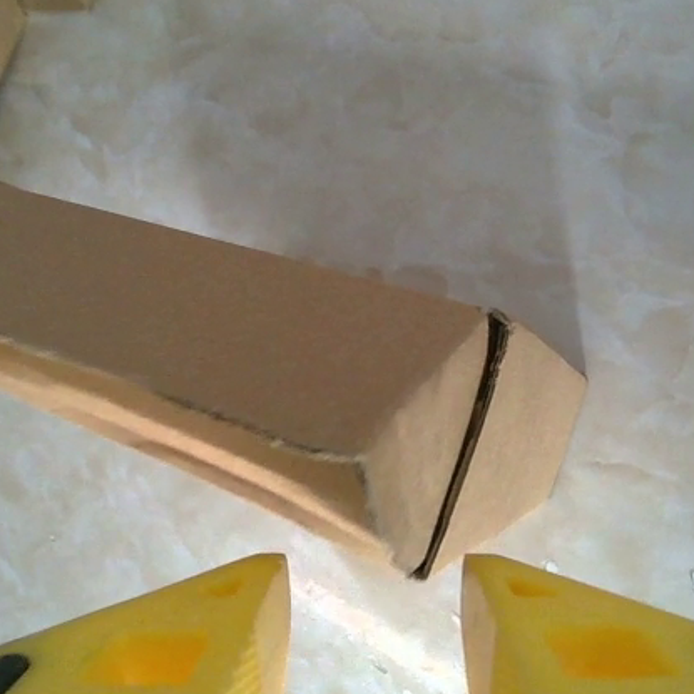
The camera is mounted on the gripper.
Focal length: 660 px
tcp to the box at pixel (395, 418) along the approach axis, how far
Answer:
0.7 cm.
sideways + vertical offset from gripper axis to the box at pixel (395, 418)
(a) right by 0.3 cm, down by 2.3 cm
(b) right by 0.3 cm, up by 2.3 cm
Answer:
b
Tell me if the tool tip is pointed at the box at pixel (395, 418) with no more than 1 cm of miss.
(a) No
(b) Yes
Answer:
a
